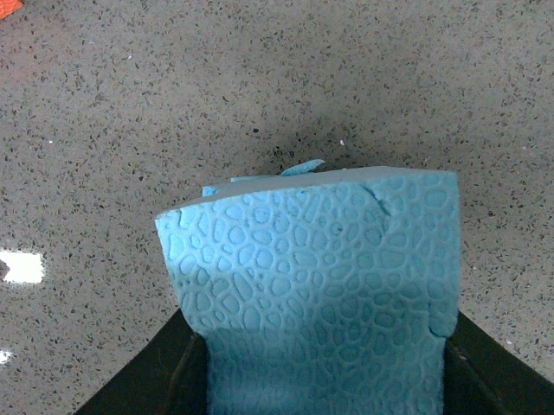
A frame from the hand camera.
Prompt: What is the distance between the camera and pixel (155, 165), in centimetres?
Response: roughly 19.6 centimeters

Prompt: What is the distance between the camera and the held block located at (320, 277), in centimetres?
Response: roughly 6.9 centimeters

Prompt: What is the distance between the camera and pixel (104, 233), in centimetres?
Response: roughly 19.7 centimeters

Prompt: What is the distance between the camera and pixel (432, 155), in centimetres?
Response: roughly 19.4 centimeters

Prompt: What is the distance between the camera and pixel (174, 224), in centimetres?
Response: roughly 7.0 centimeters

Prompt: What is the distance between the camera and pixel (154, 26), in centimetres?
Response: roughly 19.4 centimeters

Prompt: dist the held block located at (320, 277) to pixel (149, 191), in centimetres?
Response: roughly 15.3 centimeters

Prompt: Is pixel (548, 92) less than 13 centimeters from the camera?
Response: no

